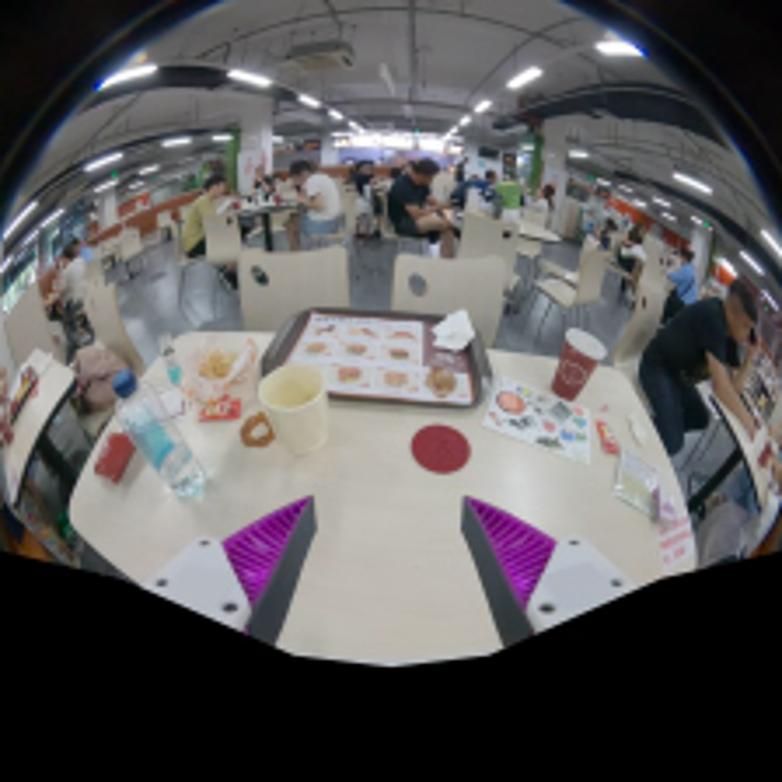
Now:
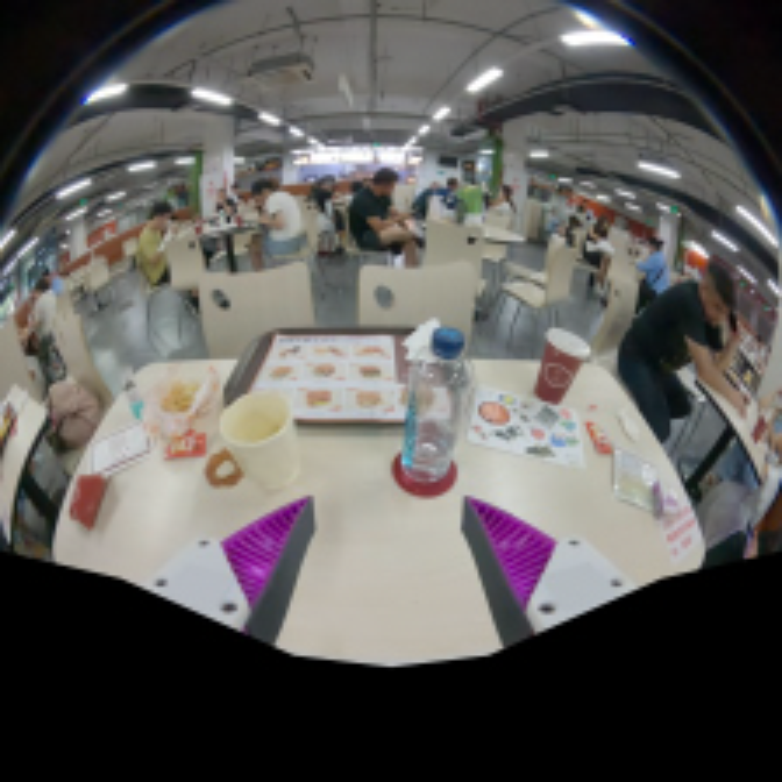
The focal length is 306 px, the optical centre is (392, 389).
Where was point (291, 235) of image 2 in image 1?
[329, 217]
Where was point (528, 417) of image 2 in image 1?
[542, 410]
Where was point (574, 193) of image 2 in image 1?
[612, 196]
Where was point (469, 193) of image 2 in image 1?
[507, 188]
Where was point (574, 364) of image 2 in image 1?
[589, 365]
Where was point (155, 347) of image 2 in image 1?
[186, 317]
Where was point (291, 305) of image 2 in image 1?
[327, 285]
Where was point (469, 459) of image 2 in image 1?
[483, 442]
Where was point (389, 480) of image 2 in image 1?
[408, 454]
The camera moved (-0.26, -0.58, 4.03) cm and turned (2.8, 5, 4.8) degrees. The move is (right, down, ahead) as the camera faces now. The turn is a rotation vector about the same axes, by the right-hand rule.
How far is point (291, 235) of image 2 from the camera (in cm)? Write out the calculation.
Match in image 1: (329, 217)
Lens distortion: too large to triangulate
Estimated depth: about 235.6 cm
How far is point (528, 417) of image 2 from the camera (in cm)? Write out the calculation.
Match in image 1: (542, 410)
Lens distortion: too large to triangulate
Estimated depth: about 49.5 cm
